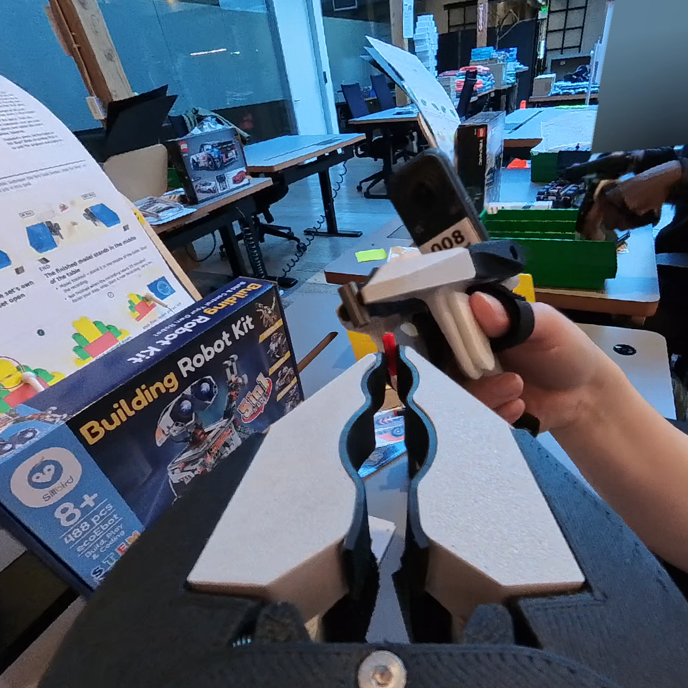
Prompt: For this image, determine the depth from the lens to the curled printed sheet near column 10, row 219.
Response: 0.454 m.

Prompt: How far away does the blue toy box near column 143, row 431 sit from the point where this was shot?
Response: 0.387 m.

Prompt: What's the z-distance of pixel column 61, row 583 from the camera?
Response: 0.462 m.

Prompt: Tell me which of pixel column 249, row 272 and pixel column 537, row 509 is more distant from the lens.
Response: Pixel column 249, row 272.

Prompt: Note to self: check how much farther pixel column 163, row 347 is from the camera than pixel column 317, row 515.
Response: 0.335 m.

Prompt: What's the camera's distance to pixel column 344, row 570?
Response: 0.068 m.

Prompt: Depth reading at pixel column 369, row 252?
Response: 1.170 m.

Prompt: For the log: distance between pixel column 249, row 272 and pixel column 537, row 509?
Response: 3.173 m.

